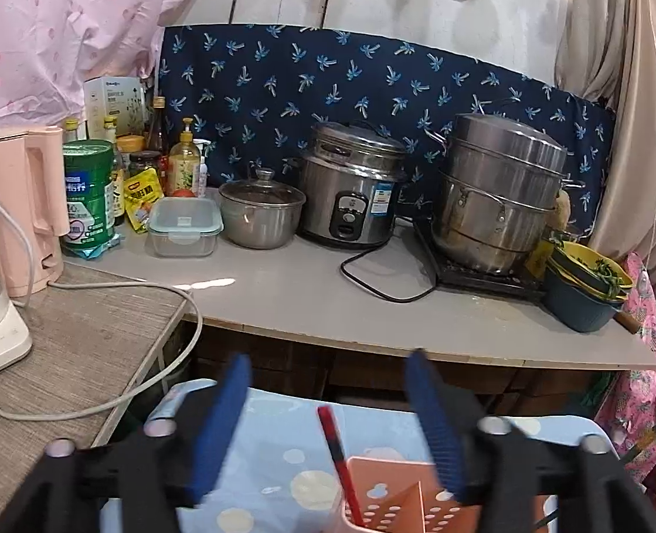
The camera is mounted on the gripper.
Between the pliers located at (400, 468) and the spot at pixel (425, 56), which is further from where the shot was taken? I can't find the pliers in this picture.
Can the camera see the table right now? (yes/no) Yes
